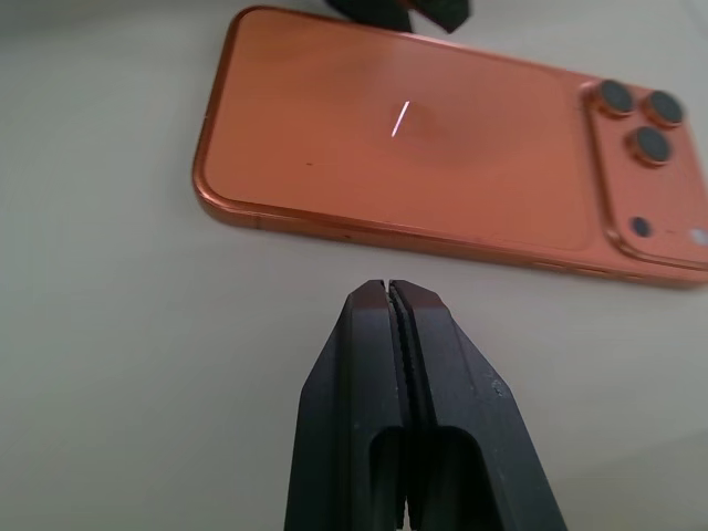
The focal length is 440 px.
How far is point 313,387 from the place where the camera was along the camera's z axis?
67 mm

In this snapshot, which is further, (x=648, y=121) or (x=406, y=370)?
(x=648, y=121)

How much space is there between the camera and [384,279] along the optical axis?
0.119m

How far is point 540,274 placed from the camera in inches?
5.08

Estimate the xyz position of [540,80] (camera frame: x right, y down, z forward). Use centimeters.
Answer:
(6.8, -6.5, 15.3)

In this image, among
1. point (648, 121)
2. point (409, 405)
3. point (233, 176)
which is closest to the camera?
point (409, 405)

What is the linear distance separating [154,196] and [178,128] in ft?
0.078

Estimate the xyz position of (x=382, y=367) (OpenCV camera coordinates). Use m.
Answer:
(0.005, 0.015, 0.065)

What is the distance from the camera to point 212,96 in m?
0.124

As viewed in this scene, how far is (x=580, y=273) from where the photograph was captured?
5.11 inches

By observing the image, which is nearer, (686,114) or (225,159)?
(225,159)

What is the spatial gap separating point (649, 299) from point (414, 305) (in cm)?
9.8

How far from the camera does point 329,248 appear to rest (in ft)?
0.394

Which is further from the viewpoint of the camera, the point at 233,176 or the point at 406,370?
the point at 233,176

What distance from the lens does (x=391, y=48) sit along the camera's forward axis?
145 millimetres

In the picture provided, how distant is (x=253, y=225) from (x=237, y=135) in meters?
0.026

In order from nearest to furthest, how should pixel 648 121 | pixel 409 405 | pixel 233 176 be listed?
pixel 409 405, pixel 233 176, pixel 648 121

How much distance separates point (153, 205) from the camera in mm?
116

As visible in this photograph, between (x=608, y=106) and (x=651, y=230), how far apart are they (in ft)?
0.153

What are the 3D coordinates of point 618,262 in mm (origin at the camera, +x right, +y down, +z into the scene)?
(80, -1, 129)

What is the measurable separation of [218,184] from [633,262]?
0.122m

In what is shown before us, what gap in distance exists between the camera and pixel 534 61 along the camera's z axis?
16.6cm
